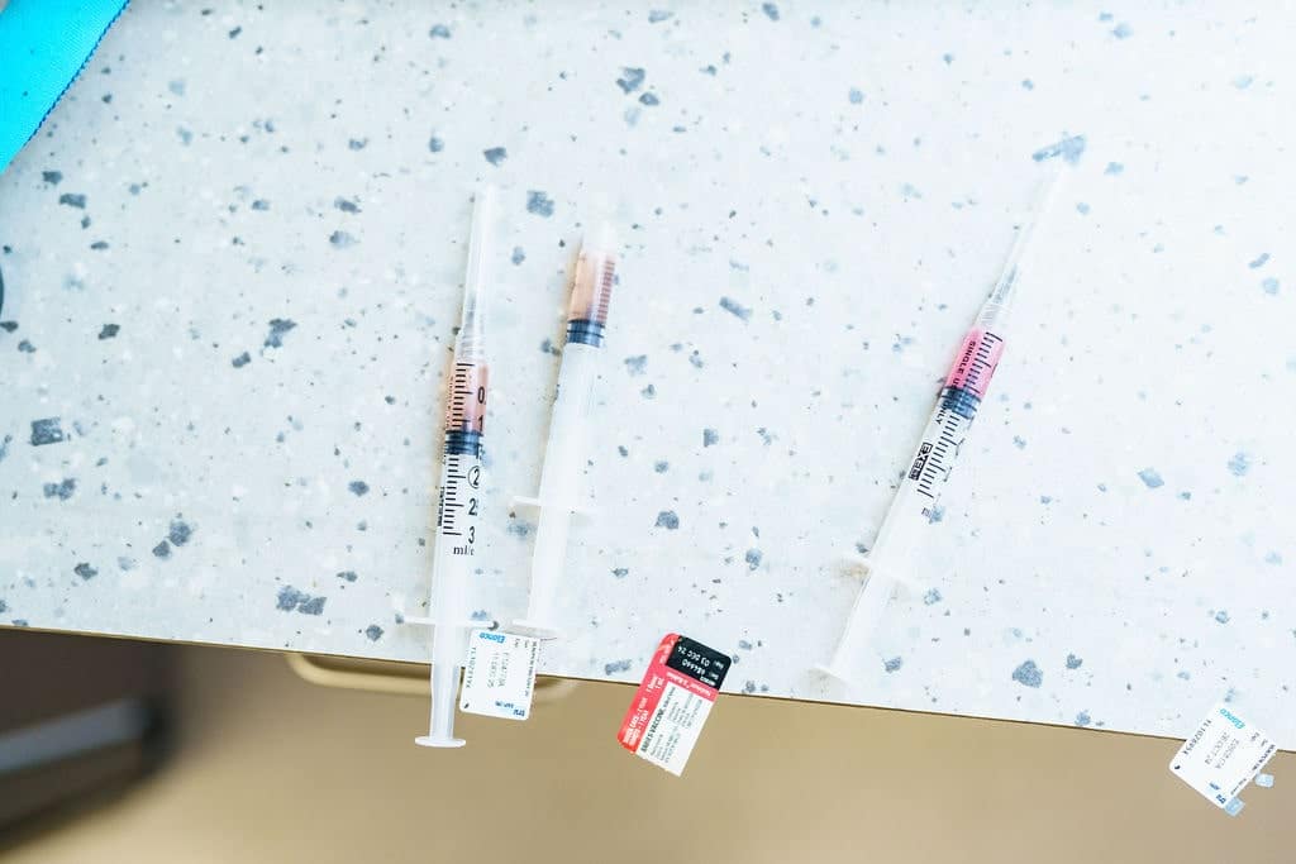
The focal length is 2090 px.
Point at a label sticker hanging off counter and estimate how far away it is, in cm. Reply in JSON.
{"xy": [672, 702], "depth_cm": 61.5}
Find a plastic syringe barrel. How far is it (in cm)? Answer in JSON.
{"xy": [462, 482], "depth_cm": 61.8}
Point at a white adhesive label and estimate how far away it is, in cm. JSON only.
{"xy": [1223, 755], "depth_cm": 61.6}
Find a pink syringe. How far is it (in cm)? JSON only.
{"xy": [935, 447], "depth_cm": 62.0}
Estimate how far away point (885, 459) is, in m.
0.622
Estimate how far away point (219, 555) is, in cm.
61.8
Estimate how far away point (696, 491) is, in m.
0.620
